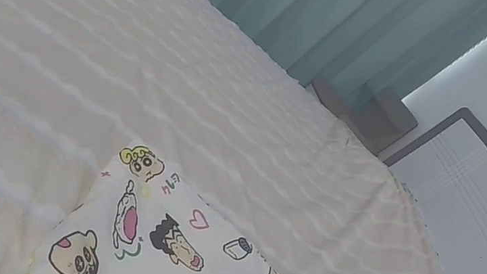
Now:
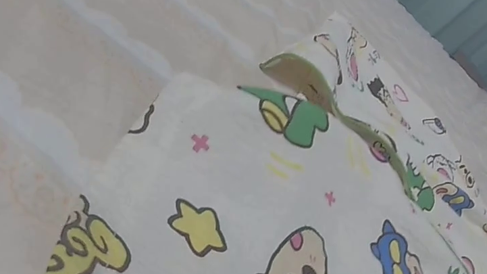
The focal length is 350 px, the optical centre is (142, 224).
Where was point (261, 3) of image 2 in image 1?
[18, 176]
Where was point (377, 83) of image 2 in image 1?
[165, 224]
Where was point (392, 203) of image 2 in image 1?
out of view
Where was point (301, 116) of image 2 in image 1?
out of view
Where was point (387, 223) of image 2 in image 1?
out of view
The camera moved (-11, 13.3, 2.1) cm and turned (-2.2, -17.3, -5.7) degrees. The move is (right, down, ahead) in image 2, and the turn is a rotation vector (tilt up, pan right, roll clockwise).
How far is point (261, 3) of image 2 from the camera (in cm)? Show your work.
Same point in image 1: (18, 176)
Lens distortion: too large to triangulate
Depth: about 25.7 cm
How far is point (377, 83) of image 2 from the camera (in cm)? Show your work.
Same point in image 1: (165, 224)
Lens distortion: too large to triangulate
Depth: about 28.8 cm
